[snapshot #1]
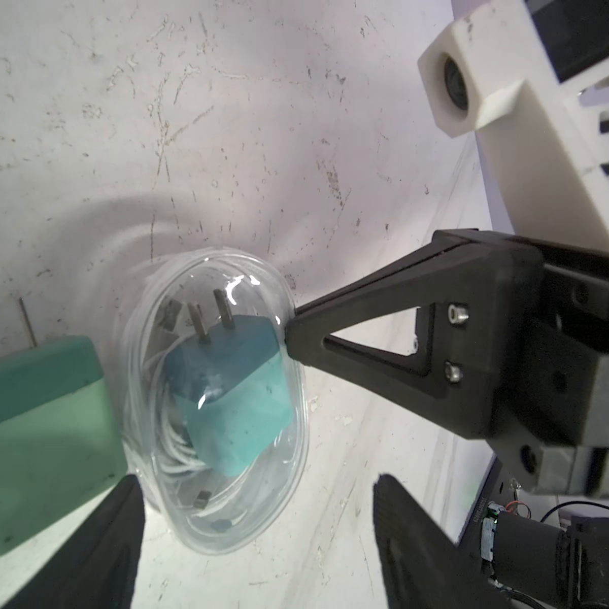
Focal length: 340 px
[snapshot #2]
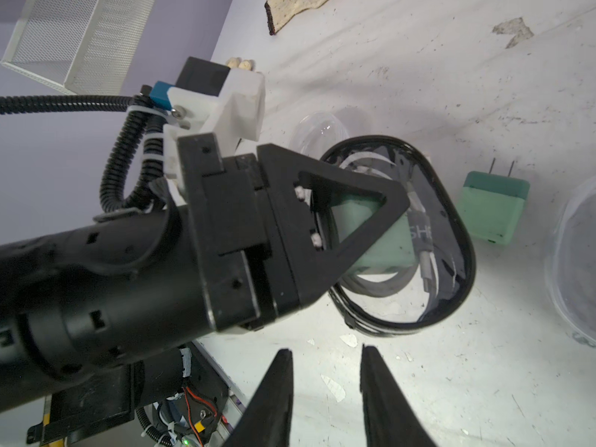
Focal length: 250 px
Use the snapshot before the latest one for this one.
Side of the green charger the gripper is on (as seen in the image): right
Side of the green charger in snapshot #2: right.
